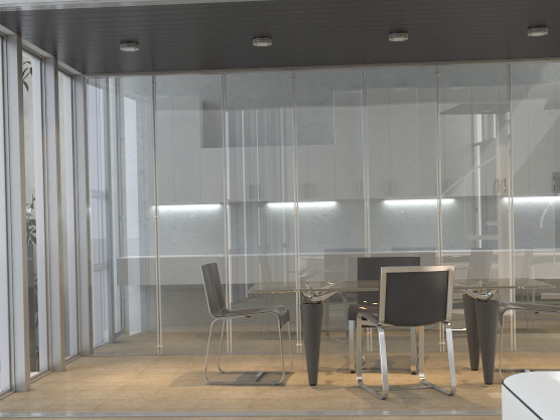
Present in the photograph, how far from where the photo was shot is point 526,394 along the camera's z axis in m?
2.72

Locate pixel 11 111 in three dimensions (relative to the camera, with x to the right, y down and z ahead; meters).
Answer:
(-2.03, -0.75, 6.73)

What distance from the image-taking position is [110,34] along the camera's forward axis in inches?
268

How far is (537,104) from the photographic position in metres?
8.35

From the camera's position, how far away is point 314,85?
27.7ft

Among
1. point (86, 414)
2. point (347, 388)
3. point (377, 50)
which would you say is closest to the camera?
point (86, 414)

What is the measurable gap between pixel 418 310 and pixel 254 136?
9.59 ft

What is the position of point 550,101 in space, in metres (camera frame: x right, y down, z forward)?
(2.49, -1.00, 8.34)

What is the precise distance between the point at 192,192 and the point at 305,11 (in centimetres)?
277

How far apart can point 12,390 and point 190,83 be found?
3.37 m

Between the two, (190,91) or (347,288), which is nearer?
(347,288)

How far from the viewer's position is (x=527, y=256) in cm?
834

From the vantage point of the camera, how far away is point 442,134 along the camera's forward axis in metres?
8.36

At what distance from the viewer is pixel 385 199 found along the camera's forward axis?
8419 mm

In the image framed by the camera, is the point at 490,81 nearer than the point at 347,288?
No

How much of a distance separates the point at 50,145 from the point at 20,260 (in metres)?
1.32

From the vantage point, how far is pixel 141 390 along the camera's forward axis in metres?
6.67

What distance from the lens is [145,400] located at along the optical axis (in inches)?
247

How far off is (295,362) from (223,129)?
2306mm

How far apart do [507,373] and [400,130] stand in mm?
2500

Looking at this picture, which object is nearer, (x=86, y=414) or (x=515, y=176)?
(x=86, y=414)

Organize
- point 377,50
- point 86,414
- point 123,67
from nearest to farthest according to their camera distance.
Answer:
point 86,414
point 377,50
point 123,67

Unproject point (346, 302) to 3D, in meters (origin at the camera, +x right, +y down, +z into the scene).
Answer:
(0.63, 0.87, 8.42)
